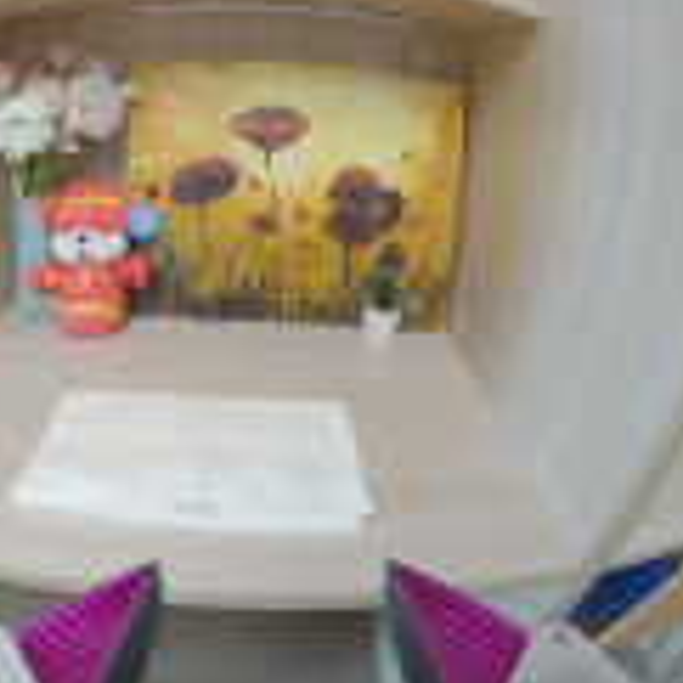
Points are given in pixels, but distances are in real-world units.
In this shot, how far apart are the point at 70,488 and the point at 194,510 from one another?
0.118m

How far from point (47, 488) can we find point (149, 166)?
47.8 centimetres

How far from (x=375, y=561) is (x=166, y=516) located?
188 mm

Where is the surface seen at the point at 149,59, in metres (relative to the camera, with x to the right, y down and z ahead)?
(-0.262, -0.423, 0.599)

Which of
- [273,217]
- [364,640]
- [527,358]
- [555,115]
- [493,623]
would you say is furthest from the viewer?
[364,640]

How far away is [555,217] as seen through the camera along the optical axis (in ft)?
1.615

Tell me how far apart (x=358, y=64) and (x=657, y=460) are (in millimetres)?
659

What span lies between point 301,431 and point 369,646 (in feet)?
2.627

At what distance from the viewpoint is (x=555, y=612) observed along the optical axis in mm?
440

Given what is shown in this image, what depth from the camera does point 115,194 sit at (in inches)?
24.39

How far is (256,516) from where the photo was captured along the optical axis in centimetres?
40.4

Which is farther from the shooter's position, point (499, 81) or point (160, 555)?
point (499, 81)

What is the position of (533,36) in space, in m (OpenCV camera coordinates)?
(0.247, -0.367, 0.475)

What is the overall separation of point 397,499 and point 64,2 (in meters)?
0.748

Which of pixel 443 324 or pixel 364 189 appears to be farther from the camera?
pixel 443 324

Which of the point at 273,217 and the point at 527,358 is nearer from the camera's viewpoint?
the point at 527,358

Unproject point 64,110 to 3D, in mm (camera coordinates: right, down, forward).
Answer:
(-353, -321, 532)

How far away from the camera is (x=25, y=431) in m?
0.459

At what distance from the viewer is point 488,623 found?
0.346 feet

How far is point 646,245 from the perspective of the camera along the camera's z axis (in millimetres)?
353

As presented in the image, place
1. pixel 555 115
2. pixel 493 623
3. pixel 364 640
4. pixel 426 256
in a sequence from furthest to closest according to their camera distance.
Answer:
pixel 364 640 > pixel 426 256 > pixel 555 115 > pixel 493 623

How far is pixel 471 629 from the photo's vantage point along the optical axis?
10.4 cm

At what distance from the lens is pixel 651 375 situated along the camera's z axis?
347 mm
